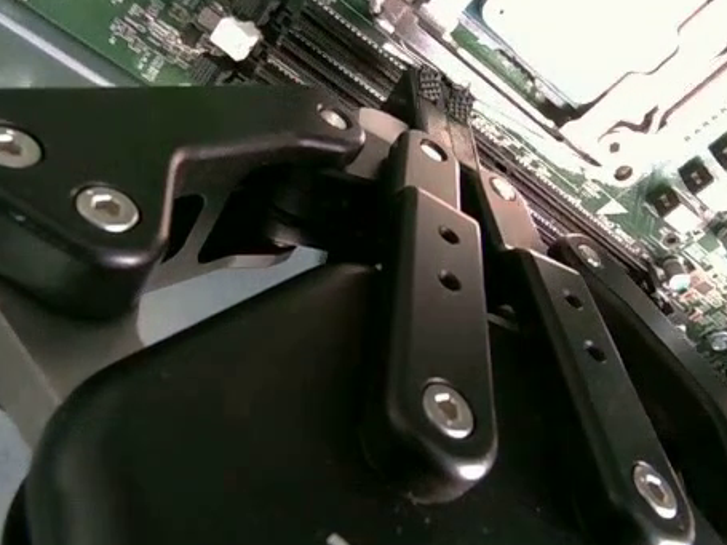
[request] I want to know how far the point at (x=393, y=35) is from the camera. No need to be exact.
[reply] 15 centimetres.
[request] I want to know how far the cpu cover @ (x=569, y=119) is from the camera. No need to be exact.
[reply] 16 centimetres.
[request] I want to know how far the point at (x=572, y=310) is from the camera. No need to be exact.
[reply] 10 centimetres.
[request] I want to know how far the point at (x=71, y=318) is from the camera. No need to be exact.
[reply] 8 centimetres.
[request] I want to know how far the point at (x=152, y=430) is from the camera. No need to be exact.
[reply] 6 centimetres.
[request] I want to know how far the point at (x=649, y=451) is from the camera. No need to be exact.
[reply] 8 centimetres.
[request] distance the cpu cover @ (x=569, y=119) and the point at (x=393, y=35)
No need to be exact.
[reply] 5 centimetres.
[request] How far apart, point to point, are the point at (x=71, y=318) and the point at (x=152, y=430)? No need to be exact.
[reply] 2 centimetres.
